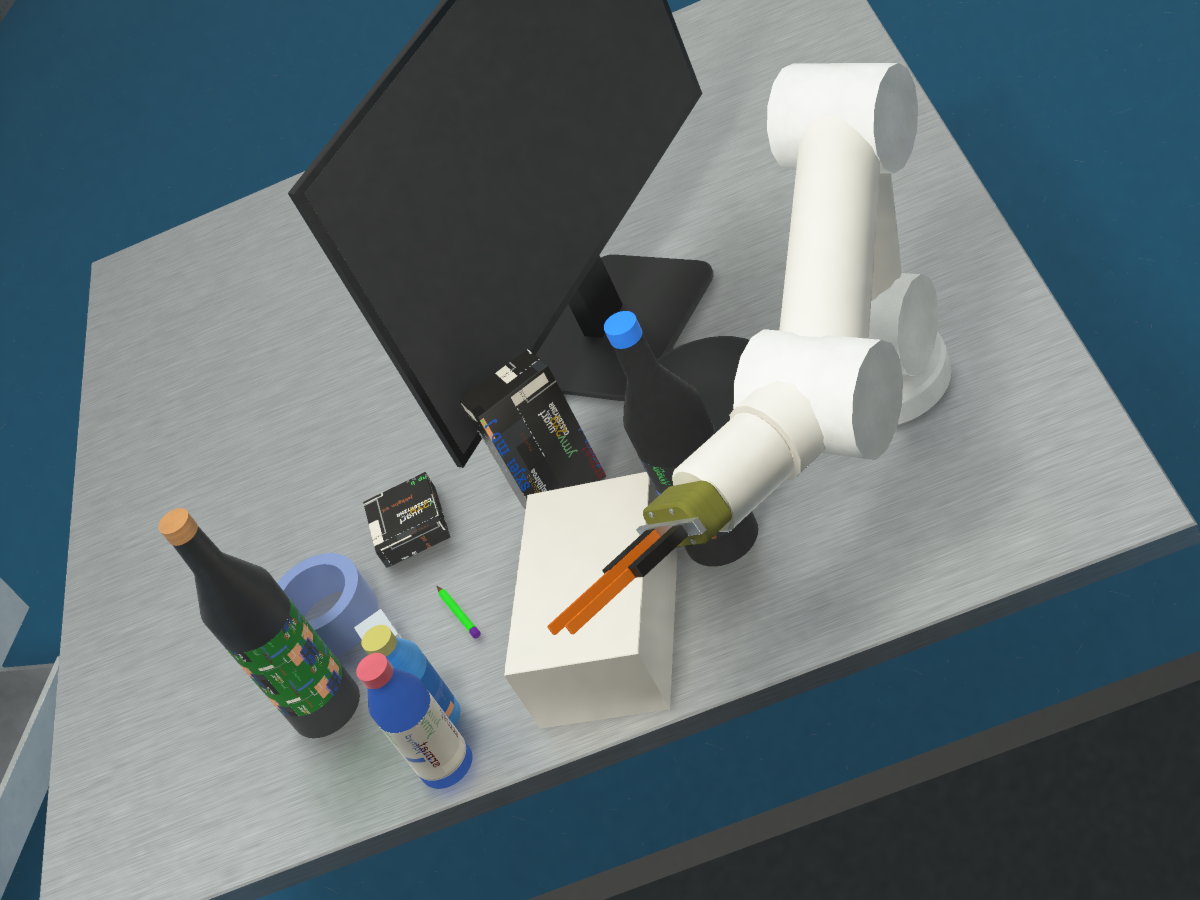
Which is the closer of the two, the spot at pixel x=552, y=294 or the spot at pixel x=882, y=365?
The spot at pixel x=882, y=365 is in front.

Ranking the bottle @ x=265, y=633 and the spot at pixel x=636, y=145 by distance from the camera, which comes out farther?
The spot at pixel x=636, y=145 is the more distant one.

How far does the spot at pixel x=882, y=365 sit from the bottle @ x=265, y=633?
That's roughly 0.63 metres.

Which sits closer to the camera, the spot at pixel x=349, y=876 or the box @ x=615, y=640, in this frame?
The box @ x=615, y=640 is closer to the camera.

